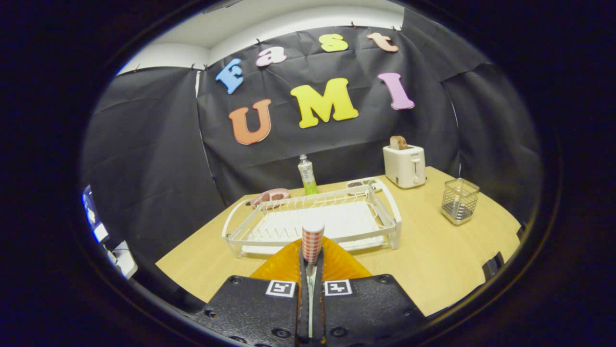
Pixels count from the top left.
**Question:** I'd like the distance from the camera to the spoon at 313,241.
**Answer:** 91 millimeters, roughly.

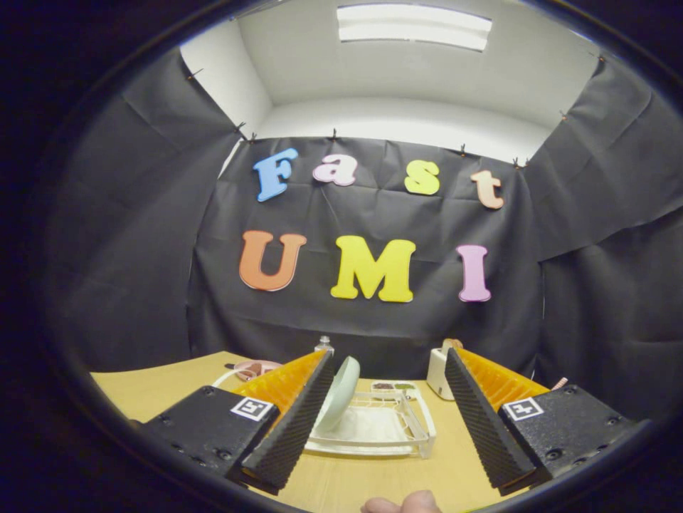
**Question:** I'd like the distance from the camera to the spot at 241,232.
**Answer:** 1054 millimeters, roughly.

